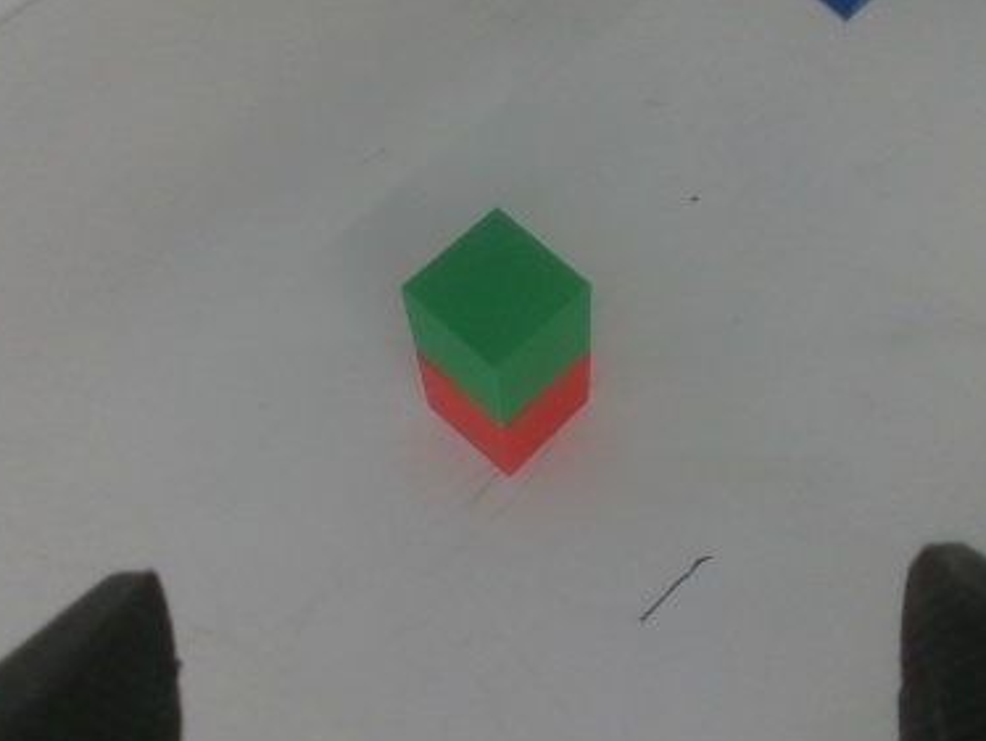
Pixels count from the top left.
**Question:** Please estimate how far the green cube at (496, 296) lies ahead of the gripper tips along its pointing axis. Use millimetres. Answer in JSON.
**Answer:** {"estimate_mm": 305}

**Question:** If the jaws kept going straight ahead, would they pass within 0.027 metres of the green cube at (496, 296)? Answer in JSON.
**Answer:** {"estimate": false}

